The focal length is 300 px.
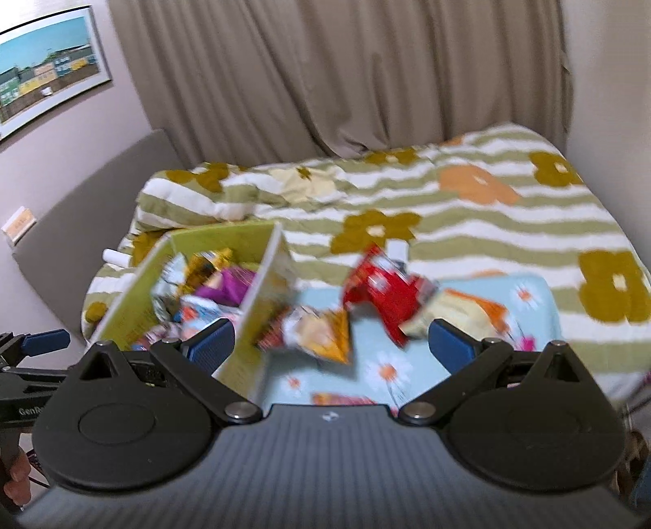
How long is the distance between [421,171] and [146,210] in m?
1.027

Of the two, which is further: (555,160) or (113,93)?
(113,93)

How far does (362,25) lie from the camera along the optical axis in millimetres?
987

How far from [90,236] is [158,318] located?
88.0cm

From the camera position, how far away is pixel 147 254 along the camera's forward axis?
993mm

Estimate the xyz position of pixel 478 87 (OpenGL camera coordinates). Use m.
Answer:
(0.680, 0.746, -1.108)

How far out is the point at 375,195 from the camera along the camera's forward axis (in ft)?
3.472

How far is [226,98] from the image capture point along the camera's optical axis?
1.377 meters

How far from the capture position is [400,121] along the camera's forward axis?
1.278m

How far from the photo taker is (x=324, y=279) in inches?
30.28

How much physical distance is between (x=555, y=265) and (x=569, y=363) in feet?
2.380

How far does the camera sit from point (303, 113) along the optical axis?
137.2cm

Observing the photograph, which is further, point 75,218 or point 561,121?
point 561,121

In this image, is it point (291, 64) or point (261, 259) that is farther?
point (291, 64)

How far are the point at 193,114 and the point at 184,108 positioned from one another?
75 mm

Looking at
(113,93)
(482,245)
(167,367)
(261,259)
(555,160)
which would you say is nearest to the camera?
(167,367)

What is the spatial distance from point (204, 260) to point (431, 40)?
1270 millimetres

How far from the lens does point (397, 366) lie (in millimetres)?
373

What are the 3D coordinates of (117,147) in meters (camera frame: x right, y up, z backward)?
(-1.106, 0.546, -1.233)

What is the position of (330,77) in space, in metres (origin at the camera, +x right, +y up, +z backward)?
(0.005, 0.766, -1.173)

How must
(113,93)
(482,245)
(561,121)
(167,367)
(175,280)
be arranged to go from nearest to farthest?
(167,367) < (175,280) < (482,245) < (561,121) < (113,93)

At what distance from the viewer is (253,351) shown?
14.29 inches

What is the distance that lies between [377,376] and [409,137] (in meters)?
1.234
